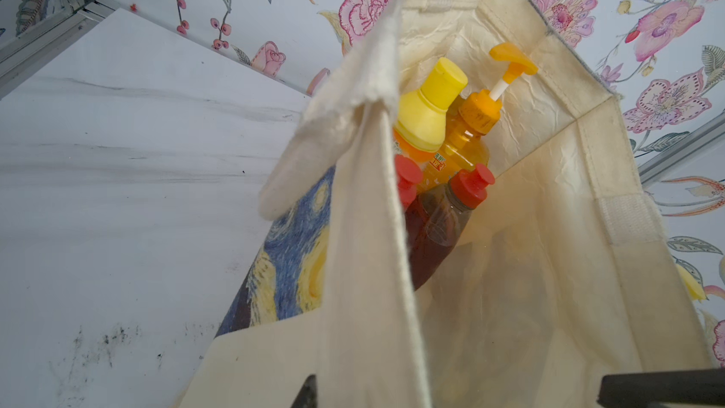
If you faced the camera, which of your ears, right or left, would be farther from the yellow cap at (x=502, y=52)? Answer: right
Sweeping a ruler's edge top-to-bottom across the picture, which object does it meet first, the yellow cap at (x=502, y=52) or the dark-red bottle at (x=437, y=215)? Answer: the yellow cap
